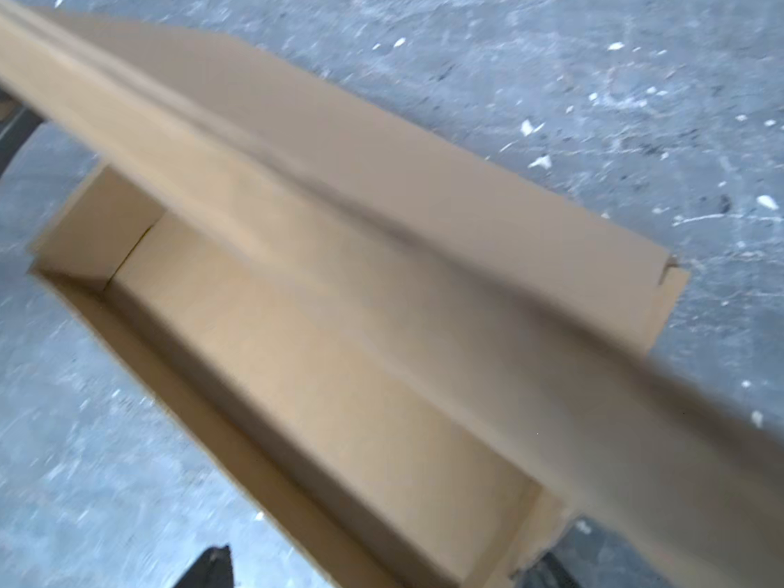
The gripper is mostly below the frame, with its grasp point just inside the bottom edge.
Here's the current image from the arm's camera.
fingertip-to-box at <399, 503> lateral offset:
right by 0.7 centimeters
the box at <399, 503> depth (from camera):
21.9 centimeters
